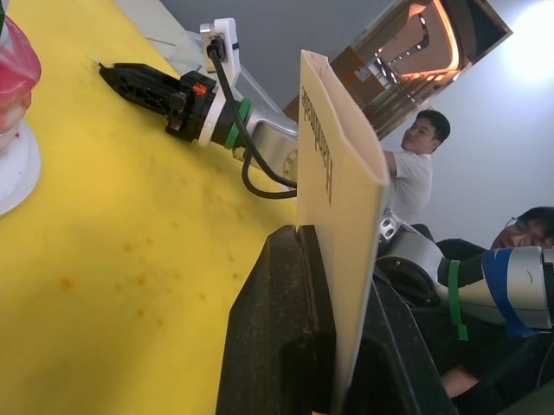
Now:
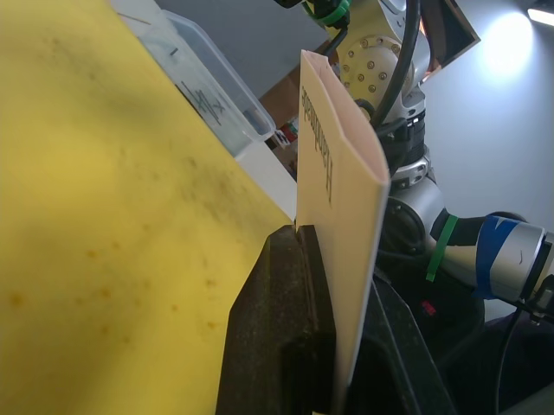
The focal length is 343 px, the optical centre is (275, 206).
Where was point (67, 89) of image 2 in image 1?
[104, 106]
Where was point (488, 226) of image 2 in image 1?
moved
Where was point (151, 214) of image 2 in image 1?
[180, 214]
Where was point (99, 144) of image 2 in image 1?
[132, 153]
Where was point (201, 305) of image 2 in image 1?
[227, 296]
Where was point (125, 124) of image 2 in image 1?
[154, 135]
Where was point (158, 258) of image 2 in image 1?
[187, 253]
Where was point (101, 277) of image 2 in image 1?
[137, 267]
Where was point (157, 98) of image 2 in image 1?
hidden
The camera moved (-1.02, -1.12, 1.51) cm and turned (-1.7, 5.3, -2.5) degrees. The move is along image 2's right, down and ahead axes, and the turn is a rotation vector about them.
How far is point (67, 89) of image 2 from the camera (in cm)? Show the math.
Same point in image 1: (104, 106)
Lens distortion: small
With the camera's turn undone = (104, 106) rotated by (1.7, -5.3, 2.5) degrees = (66, 81)
Disparity in y = 81 - 89 = -8 px, too small to triangulate
Depth by eye ≈ 24.9 cm
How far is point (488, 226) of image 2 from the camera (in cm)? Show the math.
Same point in image 1: it moved, so can't triangulate
Depth by eye ≈ 29.5 cm
